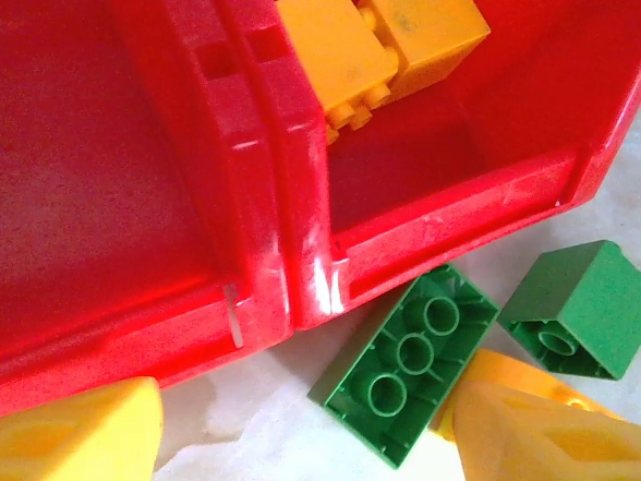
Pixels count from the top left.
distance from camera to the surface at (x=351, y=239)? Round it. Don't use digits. Eleven centimetres.
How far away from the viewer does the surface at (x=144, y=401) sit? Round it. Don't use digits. Eight centimetres.
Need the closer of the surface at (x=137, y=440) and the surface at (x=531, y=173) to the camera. The surface at (x=137, y=440).
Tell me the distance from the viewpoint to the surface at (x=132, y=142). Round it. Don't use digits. Fifteen centimetres.
